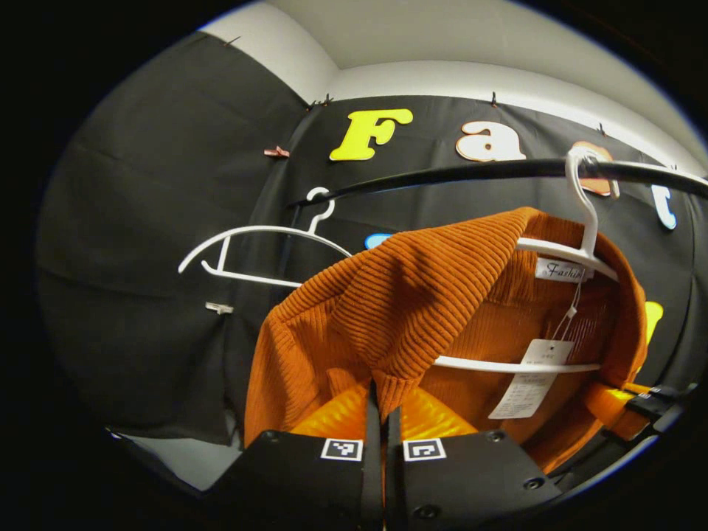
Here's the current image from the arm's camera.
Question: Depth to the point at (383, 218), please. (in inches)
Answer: About 27.2 in from the camera.

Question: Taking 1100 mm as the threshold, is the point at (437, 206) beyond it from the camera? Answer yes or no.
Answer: No.

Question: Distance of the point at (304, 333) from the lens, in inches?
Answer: Its depth is about 4.9 in.

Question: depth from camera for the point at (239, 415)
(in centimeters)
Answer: The camera is 79.2 cm from the point at (239, 415).

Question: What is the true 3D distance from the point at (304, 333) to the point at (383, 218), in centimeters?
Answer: It comes to 61.1 cm.

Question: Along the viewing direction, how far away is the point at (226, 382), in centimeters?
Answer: 83.7 cm from the camera.

